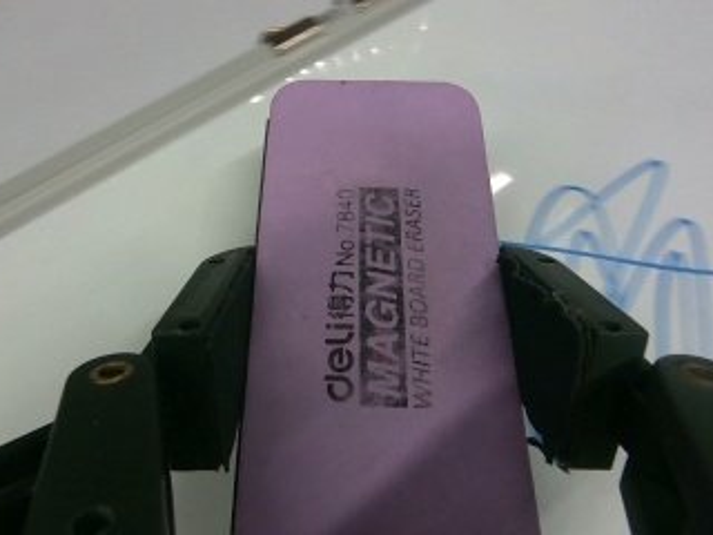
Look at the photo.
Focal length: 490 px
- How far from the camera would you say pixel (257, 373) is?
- It's about 0.081 meters away.
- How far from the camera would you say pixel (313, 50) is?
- It's about 0.164 meters away.
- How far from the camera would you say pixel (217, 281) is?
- It's about 0.079 meters away.
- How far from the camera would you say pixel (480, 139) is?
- It's about 0.103 meters away.
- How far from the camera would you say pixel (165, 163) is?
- It's about 0.148 meters away.
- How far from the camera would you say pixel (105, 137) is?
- It's about 0.152 meters away.
